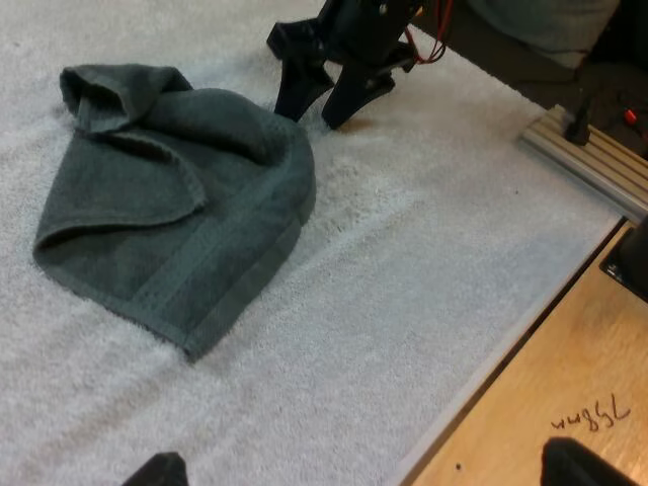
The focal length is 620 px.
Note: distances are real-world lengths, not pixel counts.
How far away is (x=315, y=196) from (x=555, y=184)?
231mm

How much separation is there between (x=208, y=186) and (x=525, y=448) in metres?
0.277

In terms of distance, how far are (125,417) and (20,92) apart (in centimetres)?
27.7

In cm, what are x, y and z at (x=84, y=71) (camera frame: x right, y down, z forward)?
(-18.1, -13.1, 44.7)

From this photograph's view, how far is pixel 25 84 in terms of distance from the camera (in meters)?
0.478

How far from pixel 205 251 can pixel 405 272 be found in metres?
0.145

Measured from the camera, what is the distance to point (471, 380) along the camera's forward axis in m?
0.404

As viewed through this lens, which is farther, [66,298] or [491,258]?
[491,258]

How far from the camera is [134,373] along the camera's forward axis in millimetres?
361

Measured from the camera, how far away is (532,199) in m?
0.537

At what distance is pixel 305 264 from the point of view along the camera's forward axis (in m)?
0.434

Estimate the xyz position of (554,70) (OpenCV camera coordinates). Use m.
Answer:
(0.369, -0.311, 1.056)

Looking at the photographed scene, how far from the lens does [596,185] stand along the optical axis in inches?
22.02

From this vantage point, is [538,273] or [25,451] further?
[538,273]

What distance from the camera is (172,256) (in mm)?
405

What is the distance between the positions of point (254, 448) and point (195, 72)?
1.096ft

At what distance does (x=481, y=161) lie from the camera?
1.825ft

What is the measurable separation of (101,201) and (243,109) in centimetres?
12.9

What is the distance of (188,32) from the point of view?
57.1 centimetres

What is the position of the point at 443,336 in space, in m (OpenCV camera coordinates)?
(0.073, 0.057, 0.422)
